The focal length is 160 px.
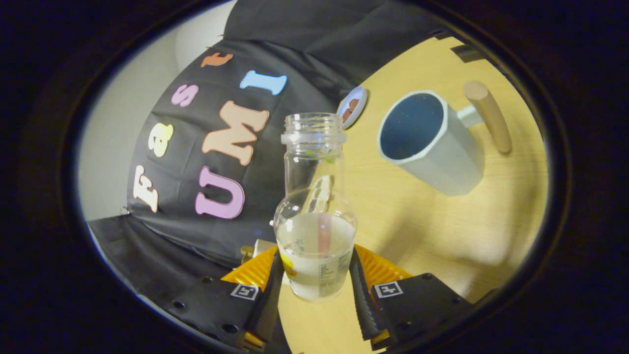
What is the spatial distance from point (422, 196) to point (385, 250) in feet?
0.404

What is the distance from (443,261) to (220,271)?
0.948m

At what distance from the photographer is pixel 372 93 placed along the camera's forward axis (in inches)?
19.73

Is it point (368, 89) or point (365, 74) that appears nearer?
point (368, 89)

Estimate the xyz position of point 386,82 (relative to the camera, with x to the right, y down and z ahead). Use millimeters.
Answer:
(248, -423, 437)

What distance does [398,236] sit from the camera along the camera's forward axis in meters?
0.232

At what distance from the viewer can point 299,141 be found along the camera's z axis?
0.088 m

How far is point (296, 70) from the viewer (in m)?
0.772

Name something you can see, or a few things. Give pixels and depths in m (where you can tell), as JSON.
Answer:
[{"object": "wooden table", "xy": [442, 231], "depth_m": 0.169}, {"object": "clear uncapped bottle", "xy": [315, 207]}, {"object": "small round coaster", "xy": [352, 106]}, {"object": "pale grey cup", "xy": [432, 142], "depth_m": 0.106}, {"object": "wooden handle", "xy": [489, 115]}]

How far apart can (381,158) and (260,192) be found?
65.4 cm

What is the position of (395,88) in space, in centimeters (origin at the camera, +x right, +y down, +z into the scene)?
(24.5, -34.7, 38.3)

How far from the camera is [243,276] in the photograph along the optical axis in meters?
0.085

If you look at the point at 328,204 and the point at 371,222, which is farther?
the point at 371,222

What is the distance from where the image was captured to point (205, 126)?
71.0 cm

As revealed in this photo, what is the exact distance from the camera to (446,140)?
0.099 m

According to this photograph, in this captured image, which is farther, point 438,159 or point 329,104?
point 329,104

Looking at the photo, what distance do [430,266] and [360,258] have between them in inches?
5.82

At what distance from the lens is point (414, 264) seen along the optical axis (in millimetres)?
180
